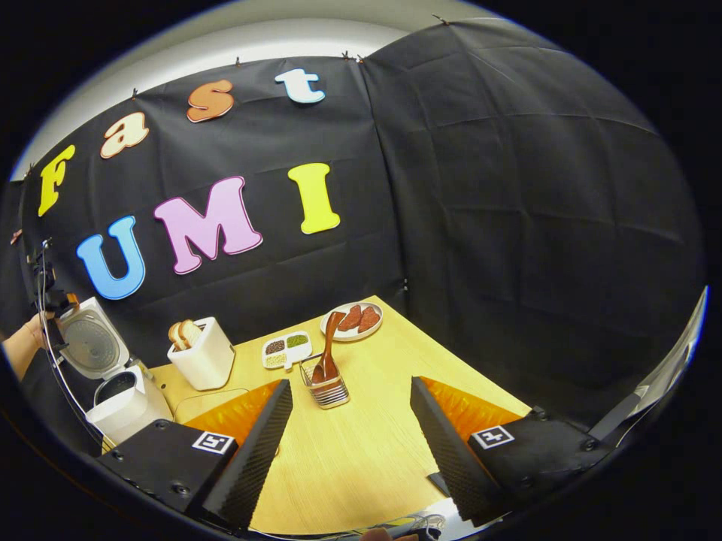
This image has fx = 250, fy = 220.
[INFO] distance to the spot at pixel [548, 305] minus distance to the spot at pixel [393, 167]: -36.4cm
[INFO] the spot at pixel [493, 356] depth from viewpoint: 83.4cm
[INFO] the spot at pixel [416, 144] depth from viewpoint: 83.6cm
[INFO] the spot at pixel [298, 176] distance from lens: 85.0cm
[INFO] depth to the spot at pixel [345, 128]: 89.1cm
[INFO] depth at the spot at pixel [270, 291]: 88.9cm
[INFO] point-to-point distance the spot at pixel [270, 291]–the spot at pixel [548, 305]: 101.2cm
